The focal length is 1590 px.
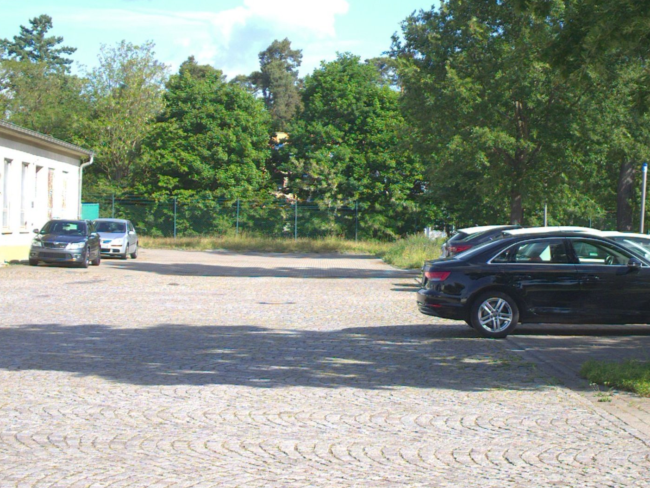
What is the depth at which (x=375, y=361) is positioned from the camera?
59.3 ft

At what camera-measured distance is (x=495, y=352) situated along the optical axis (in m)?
19.2

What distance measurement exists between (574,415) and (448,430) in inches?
61.5

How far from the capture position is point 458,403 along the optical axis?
13613 millimetres

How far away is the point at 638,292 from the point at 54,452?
12796mm

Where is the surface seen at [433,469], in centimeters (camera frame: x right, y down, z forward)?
(68, 140, 992)

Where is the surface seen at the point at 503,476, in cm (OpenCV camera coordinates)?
(110, 142, 974)

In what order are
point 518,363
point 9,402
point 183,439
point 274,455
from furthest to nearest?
point 518,363, point 9,402, point 183,439, point 274,455

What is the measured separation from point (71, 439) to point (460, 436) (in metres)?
2.78

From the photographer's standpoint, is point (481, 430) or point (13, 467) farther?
point (481, 430)

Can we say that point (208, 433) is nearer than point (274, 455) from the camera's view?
No

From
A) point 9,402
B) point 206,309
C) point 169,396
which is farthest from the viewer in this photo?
point 206,309

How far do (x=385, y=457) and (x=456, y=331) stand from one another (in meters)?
12.6

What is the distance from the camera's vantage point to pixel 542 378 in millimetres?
15982

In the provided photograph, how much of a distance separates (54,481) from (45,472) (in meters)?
0.41

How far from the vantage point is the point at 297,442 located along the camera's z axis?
11030 millimetres

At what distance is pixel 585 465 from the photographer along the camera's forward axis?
10235 millimetres

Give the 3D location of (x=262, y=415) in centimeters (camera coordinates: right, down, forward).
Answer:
(-49, 134, 1253)

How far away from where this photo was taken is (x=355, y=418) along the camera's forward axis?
41.1ft

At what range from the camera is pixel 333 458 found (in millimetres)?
10254

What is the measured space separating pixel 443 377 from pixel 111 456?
6417 millimetres

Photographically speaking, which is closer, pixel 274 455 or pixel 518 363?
pixel 274 455

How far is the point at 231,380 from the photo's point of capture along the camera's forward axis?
15547 mm
